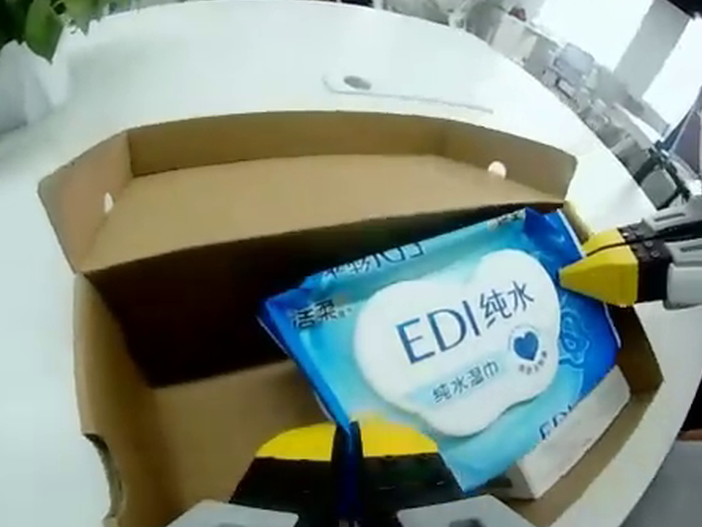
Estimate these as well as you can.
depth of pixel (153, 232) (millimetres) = 126
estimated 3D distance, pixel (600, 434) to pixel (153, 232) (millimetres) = 257
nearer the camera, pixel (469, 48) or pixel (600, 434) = pixel (600, 434)
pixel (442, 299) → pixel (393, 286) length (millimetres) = 23
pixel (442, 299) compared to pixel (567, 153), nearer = pixel (442, 299)
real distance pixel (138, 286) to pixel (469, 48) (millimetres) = 983
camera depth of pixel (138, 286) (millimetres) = 116
